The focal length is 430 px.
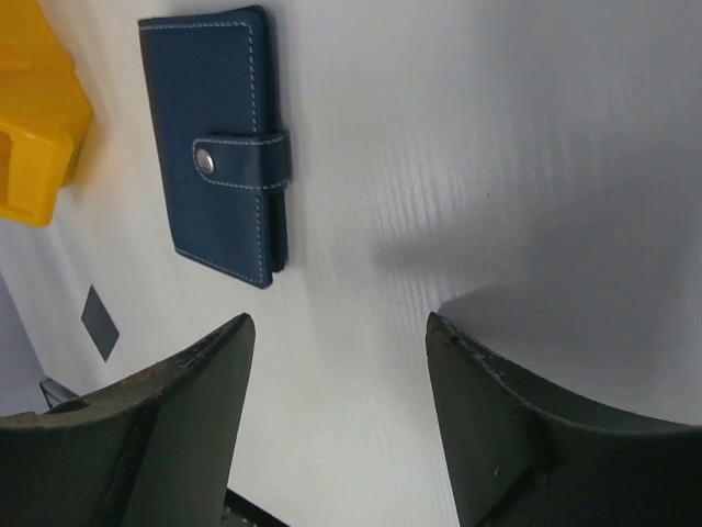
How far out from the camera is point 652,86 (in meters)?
0.091

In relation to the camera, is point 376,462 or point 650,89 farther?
point 376,462

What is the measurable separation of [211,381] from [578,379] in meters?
0.101

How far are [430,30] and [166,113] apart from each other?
120 millimetres

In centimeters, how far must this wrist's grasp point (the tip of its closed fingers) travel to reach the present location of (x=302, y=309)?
4.8

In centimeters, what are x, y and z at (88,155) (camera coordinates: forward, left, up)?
(29.2, 18.0, 7.7)

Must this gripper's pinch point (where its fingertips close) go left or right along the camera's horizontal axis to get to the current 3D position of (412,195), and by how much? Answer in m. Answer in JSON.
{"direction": "right", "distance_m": 0.024}

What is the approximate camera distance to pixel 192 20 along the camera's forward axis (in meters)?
0.153

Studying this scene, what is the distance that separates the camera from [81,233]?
0.353m

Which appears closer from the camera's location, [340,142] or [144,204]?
[340,142]

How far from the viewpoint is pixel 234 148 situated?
0.520 ft

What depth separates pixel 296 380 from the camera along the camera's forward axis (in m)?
0.216

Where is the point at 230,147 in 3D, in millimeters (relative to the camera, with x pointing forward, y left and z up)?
(159, 44, 44)

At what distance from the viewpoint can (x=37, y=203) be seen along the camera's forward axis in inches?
11.75

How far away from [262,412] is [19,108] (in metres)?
0.217

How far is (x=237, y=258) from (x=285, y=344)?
52mm

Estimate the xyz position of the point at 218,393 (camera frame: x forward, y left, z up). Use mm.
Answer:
(107, 33, -31)

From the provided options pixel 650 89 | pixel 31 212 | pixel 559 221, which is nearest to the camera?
pixel 650 89

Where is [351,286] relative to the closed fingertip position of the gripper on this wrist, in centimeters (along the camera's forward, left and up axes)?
(2.0, -0.4, 1.3)

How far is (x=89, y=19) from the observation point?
231 mm

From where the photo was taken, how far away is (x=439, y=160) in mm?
128

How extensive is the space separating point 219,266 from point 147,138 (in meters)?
0.095

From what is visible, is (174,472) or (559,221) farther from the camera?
(559,221)

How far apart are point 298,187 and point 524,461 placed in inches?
5.02

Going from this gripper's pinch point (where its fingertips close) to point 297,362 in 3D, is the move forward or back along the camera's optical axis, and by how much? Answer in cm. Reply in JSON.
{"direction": "forward", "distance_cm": 6.1}

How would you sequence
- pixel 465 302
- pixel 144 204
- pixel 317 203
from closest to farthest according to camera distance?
pixel 465 302
pixel 317 203
pixel 144 204

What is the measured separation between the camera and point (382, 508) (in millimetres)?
207
